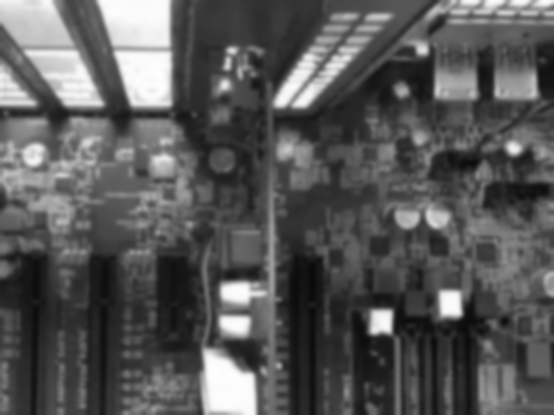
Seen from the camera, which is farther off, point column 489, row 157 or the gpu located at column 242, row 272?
point column 489, row 157
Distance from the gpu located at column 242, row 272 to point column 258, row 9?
approximately 57mm
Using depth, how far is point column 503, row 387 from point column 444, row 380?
approximately 19mm
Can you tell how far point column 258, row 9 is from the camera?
approximately 120mm
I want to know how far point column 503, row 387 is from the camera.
approximately 220mm
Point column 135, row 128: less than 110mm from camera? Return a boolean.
false
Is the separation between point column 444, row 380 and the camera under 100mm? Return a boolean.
false
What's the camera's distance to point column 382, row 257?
approximately 218mm
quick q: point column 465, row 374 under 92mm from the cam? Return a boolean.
false
